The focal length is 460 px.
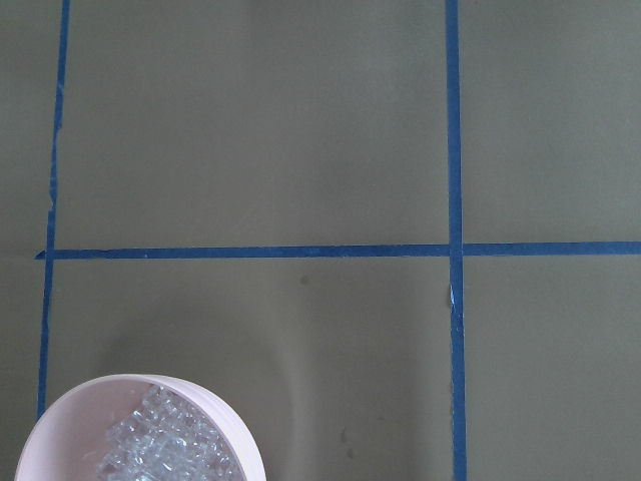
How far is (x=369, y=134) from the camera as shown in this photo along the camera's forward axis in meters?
0.410

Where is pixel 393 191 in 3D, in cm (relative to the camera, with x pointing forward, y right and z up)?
(40.1, 6.2, 4.1)

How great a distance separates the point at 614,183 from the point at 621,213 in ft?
0.079

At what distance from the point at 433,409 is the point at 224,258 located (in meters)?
0.225

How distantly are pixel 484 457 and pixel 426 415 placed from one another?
0.053 m

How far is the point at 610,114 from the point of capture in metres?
0.365

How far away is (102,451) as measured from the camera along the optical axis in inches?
16.08

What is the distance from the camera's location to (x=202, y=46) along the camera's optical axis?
18.05 inches

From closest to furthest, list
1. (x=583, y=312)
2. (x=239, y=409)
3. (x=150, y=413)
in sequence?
(x=583, y=312) < (x=150, y=413) < (x=239, y=409)

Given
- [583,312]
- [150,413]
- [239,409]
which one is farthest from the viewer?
[239,409]

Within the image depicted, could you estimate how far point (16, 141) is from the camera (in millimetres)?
505

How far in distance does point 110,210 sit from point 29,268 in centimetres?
11.2

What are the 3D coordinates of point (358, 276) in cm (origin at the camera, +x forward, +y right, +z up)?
(40.2, 3.2, -3.2)

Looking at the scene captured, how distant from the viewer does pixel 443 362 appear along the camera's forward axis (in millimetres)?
379

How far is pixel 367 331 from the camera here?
39.6cm

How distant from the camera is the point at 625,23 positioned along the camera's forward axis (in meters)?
0.368

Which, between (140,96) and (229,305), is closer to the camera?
(229,305)

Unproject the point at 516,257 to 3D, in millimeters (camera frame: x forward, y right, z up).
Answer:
(373, 157, -15)

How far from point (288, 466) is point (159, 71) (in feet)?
1.300

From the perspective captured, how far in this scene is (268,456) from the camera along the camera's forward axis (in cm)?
40.7

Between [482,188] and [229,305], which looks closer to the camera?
[482,188]

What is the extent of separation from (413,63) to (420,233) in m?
0.150
